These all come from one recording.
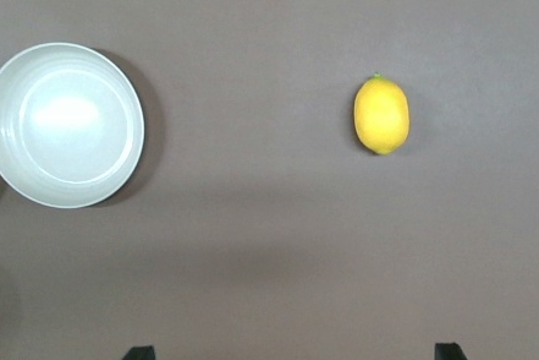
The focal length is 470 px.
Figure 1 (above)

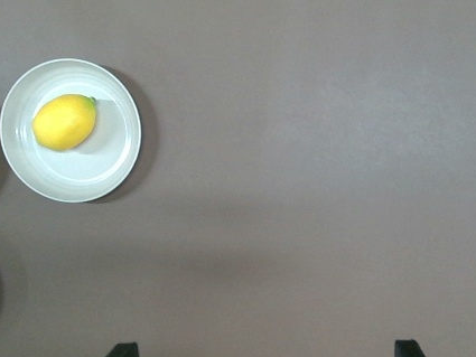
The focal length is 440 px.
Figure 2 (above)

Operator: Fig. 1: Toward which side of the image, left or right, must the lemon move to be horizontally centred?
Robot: left
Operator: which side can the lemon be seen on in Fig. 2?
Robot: left
